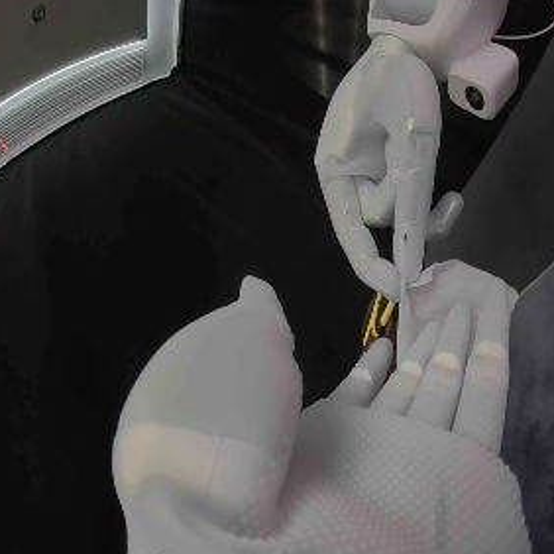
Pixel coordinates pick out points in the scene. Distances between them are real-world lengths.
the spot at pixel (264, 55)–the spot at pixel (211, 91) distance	33.5 centimeters
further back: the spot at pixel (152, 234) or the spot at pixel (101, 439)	the spot at pixel (152, 234)
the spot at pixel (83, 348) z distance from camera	64.4 centimeters
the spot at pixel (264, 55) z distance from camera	106.7 centimeters
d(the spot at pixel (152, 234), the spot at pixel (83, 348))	37.1 centimeters
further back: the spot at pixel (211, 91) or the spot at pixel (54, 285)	the spot at pixel (211, 91)
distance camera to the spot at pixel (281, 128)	120.0 centimeters
